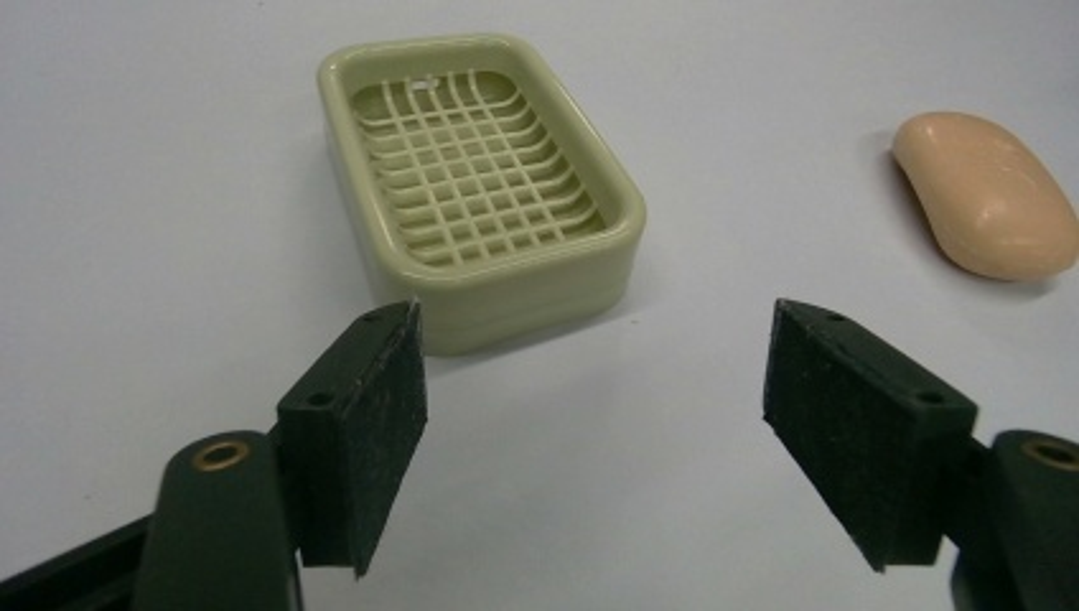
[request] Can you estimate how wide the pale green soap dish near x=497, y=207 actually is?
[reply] About 8.6 cm.
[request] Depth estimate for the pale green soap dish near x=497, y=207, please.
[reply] About 19.2 cm.
